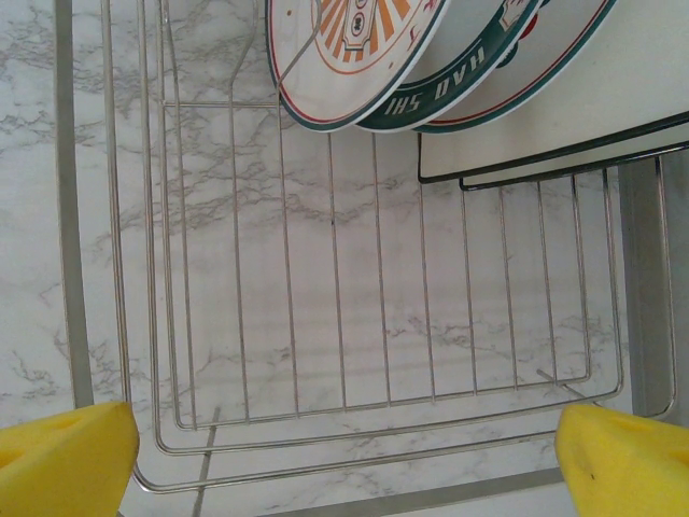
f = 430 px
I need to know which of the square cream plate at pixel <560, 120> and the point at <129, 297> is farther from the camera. The point at <129, 297>.
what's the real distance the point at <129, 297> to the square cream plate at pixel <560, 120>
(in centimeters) 26.8 cm.
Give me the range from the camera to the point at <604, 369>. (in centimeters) 33.0 cm.
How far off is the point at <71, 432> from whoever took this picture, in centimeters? 7.5 cm.
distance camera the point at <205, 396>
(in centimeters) 27.4 cm.
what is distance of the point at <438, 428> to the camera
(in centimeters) 29.8 cm.
